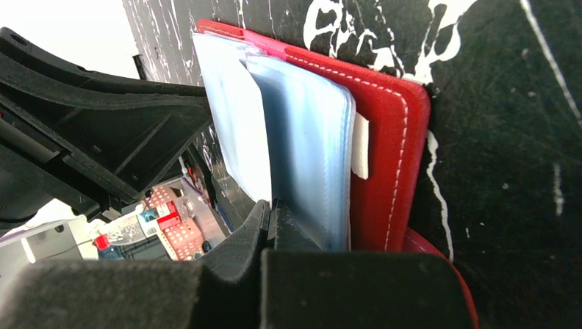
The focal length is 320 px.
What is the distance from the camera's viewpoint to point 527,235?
0.06 metres

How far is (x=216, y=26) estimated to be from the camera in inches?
6.66

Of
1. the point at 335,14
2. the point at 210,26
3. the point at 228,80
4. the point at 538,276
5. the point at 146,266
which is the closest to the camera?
the point at 146,266

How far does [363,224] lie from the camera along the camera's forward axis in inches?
4.17

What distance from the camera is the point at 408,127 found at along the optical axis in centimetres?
7.6

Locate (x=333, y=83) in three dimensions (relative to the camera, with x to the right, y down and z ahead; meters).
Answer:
(0.012, -0.023, 0.090)

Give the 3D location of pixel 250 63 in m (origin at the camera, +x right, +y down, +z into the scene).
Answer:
(-0.016, -0.040, 0.128)

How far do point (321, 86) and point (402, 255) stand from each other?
0.07m

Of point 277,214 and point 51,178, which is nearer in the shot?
point 277,214

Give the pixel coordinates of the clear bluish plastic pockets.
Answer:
[307,142]

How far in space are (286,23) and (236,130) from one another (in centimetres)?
6.7

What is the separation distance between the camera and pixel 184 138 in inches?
8.36

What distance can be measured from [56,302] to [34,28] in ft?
2.26

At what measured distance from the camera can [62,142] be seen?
161 mm

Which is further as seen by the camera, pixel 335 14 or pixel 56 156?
pixel 56 156

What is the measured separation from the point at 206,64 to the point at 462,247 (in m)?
0.15

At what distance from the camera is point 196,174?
1.459 feet

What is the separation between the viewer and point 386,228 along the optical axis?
9.6 cm
